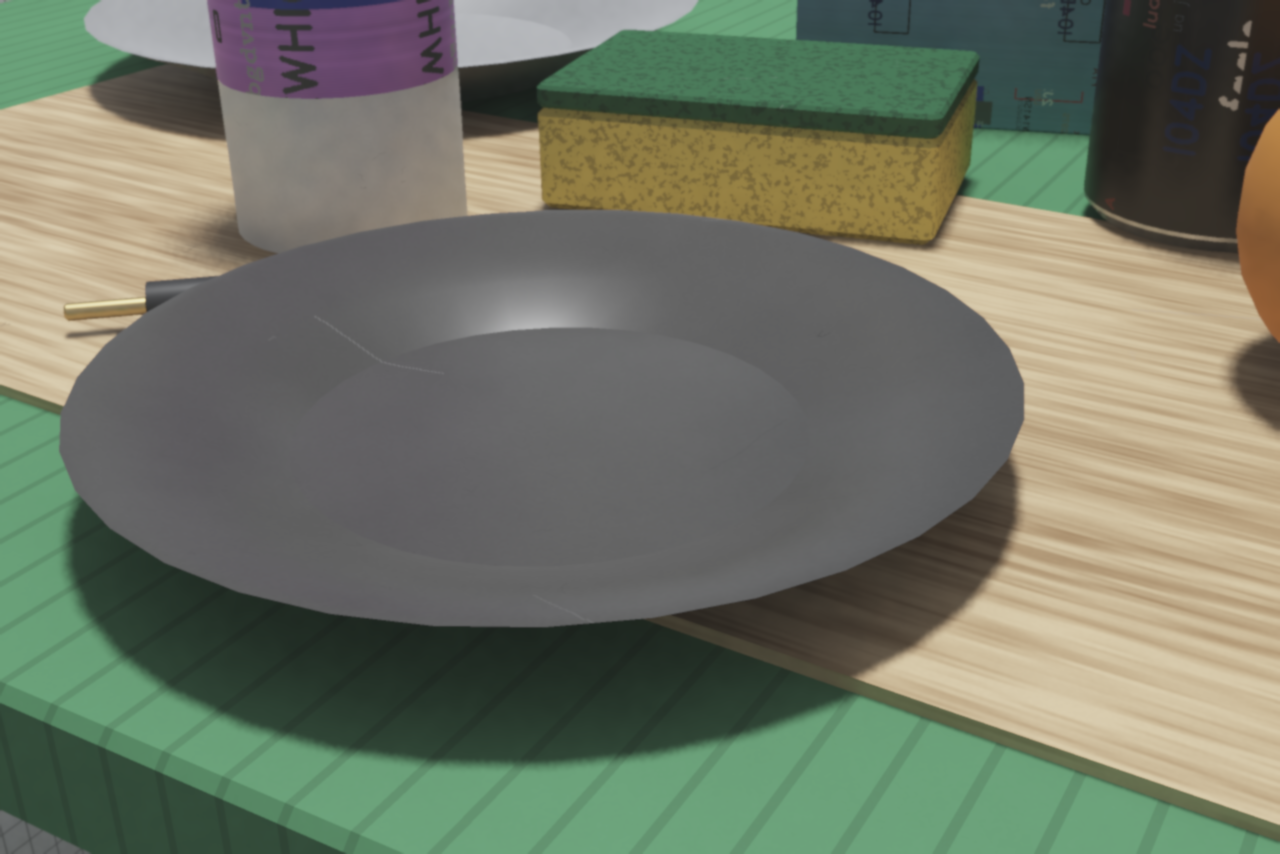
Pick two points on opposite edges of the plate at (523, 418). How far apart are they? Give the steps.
True span ~ 16.4 cm
Endpoints: (60, 418), (1023, 418)
Apparent span = 1023 - 60 = 963 px
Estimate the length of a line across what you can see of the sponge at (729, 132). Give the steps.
True span ~ 11.7 cm
Endpoints: (538, 120), (971, 149)
Apparent span = sqrt((971 - 538)**2 + (149 - 120)**2) = 434 px
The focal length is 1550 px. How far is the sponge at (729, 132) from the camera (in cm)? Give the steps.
Distance = focal length * true span / apparent span = 1550 * 11.7 / 434 = 41.8 cm
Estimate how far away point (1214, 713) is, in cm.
21.8
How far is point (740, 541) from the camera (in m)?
0.243
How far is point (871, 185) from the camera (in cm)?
38.2
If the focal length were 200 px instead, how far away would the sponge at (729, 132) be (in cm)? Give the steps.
Distance = focal length * true span / apparent span = 200 * 11.7 / 434 = 5.4 cm
